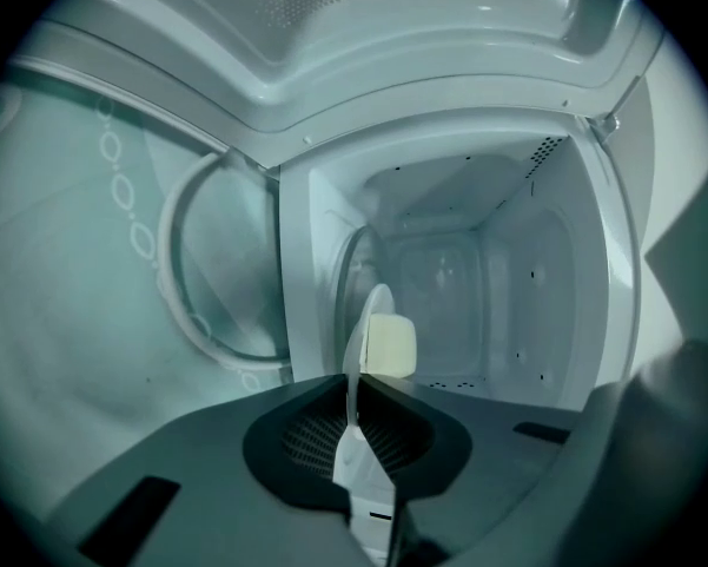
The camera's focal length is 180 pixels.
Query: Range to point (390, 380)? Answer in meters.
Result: 0.090 meters
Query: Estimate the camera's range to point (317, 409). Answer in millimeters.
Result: 71 millimeters
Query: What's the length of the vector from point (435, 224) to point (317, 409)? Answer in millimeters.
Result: 307 millimeters
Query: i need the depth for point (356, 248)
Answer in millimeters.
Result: 168 millimeters
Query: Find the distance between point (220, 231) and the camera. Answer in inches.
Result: 3.8 inches
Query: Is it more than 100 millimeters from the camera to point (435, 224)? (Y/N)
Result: Y
